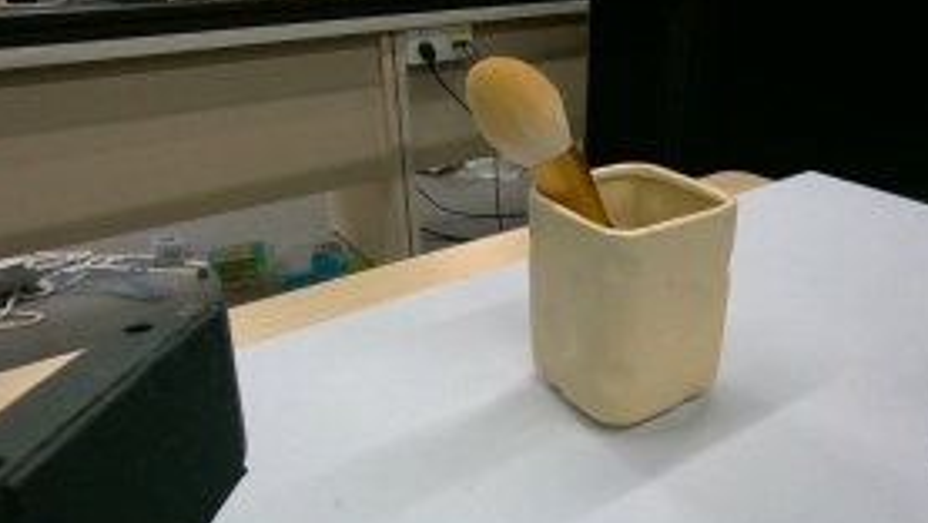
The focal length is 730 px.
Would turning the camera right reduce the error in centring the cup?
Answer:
yes
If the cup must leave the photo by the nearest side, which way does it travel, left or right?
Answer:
right
